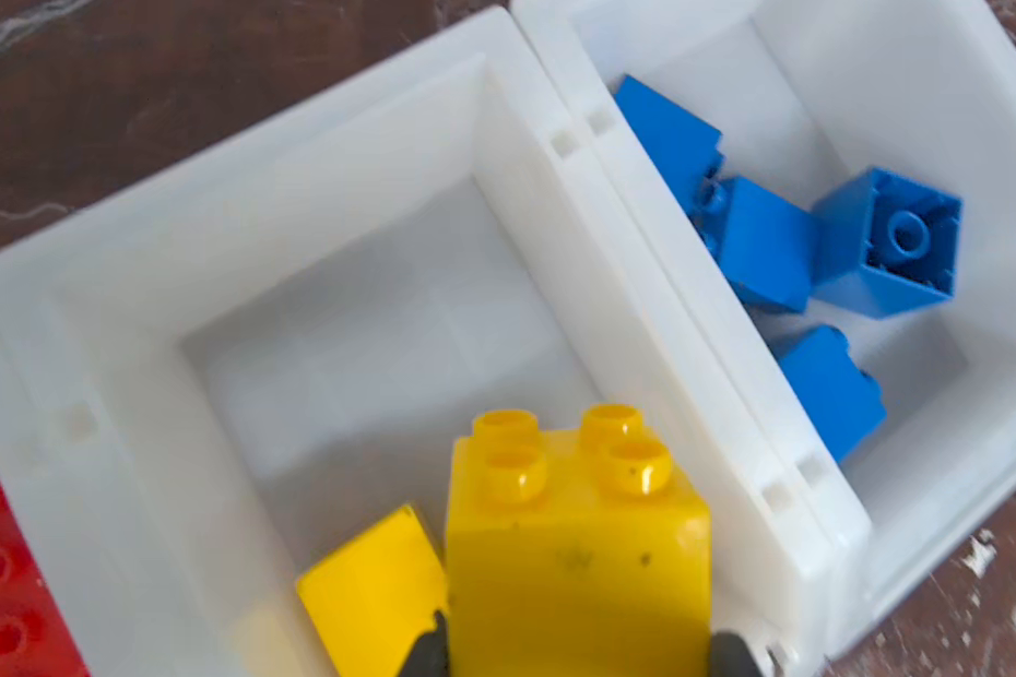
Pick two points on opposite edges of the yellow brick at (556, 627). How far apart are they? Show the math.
Physical size ~ 2.9 cm
Edge pixels: (449, 631), (709, 623)
Apparent size = sqrt((709 - 449)**2 + (631 - 623)**2) = 260 px
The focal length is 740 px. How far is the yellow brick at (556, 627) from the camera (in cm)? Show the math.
Depth = focal length * physical size / apparent size = 740 * 2.9 / 260 = 8.3 cm
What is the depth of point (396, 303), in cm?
23.1
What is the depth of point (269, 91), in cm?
24.0
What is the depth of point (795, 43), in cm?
26.4
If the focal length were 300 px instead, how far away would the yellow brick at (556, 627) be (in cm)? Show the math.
Depth = focal length * physical size / apparent size = 300 * 2.9 / 260 = 3.3 cm
